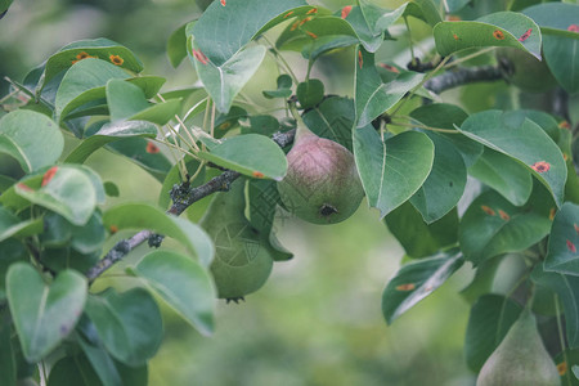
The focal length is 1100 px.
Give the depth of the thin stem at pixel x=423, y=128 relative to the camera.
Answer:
72.8 cm.
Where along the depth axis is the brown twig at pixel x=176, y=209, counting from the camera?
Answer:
64.6 cm.
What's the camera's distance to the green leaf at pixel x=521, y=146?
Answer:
68.9 cm.
